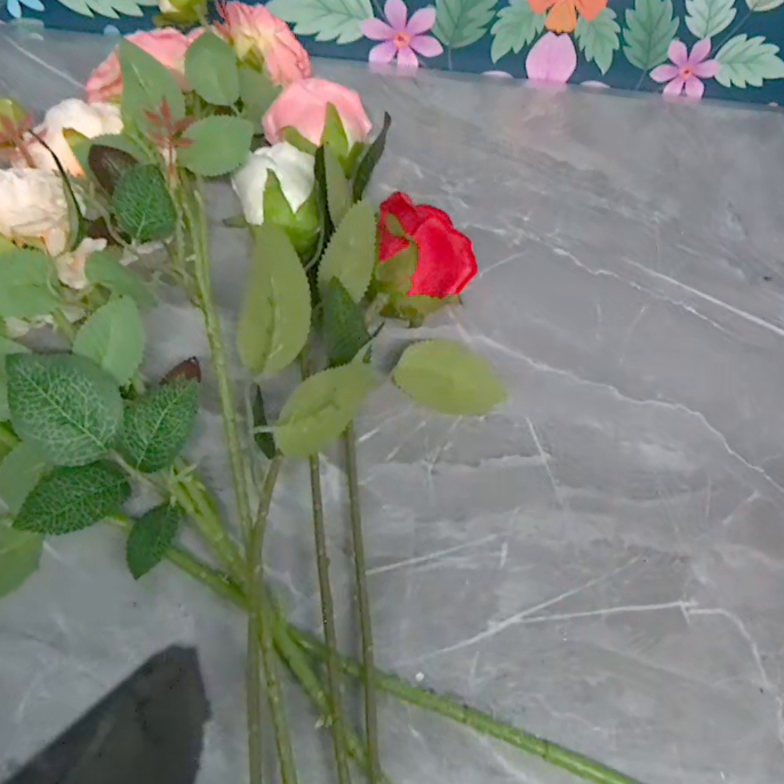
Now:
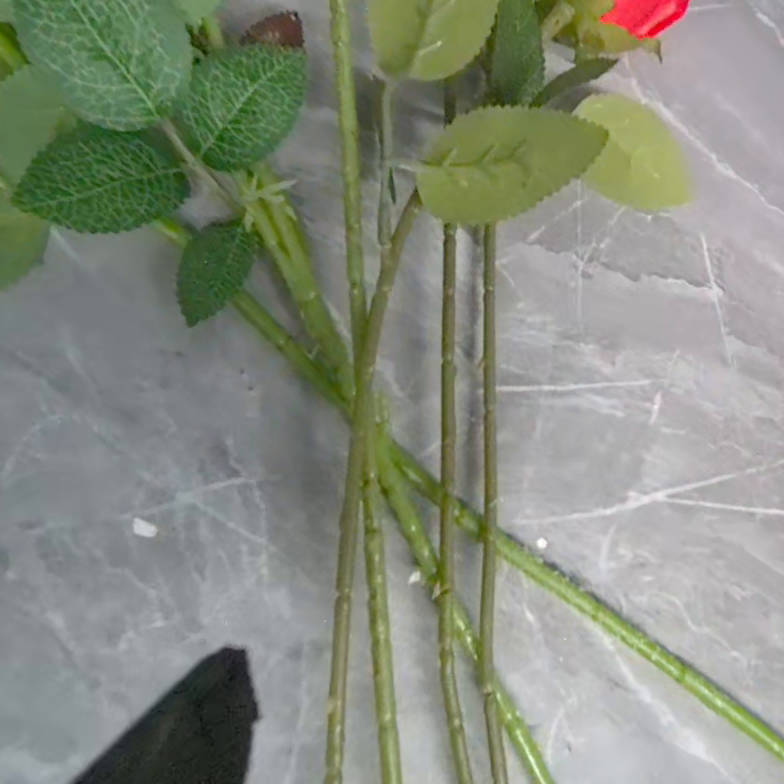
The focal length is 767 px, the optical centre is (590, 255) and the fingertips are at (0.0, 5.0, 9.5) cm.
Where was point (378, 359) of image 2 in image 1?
[267, 565]
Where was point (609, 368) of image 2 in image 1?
[461, 534]
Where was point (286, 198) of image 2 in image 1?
[195, 476]
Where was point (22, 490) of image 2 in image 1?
[31, 721]
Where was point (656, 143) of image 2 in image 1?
[467, 364]
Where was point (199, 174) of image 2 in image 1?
[138, 479]
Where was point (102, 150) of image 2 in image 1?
[70, 480]
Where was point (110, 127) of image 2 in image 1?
[75, 464]
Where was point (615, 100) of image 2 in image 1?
[435, 343]
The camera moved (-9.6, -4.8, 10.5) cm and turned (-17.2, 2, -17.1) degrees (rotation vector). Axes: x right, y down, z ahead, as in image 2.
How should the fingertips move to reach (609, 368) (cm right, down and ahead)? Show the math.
Match in image 1: (461, 534)
Lens distortion: small
Corrected for the turn = (461, 534) rotated by (17.2, -2, 17.1) degrees = (401, 246)
Disparity in x = 401 - 609 = -208 px
Pixels from centre = 401 - 590 = -189 px
Depth = (focal length × move right - pixels from centre × move ahead) / disparity = (767 × (-9.6) - (-189) × 10.5) / (-208) = (-7363.2 - (-1984.5)) / (-208) = -5378.7 / (-208) = 25.9 cm
Right of the camera ≈ 0.6 cm
Down from the camera ≈ 3.6 cm
Offset = (right, down, depth) - fingertips = (0.6, 3.6, 25.9) - (0.0, 5.0, 9.5) = (0.6, -1.4, 16.4) cm
Would the fingertips close on that exact spot? no
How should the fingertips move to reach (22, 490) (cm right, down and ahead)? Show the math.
Match in image 1: (31, 721)
Lens distortion: small, but non-square pixels can throw off triangulation
Depth ≈ 18.3 cm
Right of the camera ≈ -13.6 cm
Down from the camera ≈ 5.3 cm
Offset = (right, down, depth) - fingertips = (-13.6, 5.3, 18.3) - (0.0, 5.0, 9.5) = (-13.6, 0.3, 8.8) cm
Would the fingertips close on that exact spot? no
